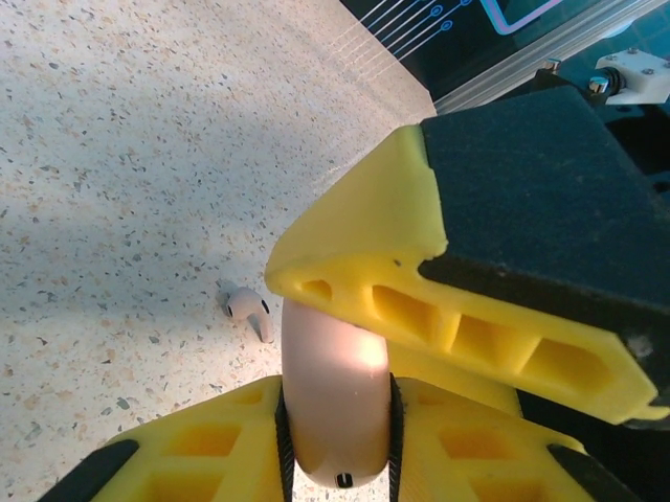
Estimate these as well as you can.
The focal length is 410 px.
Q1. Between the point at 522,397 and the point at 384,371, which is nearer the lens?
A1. The point at 384,371.

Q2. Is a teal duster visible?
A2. Nope.

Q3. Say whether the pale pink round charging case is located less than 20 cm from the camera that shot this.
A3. Yep.

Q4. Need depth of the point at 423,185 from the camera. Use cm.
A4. It's roughly 6.2 cm from the lens.

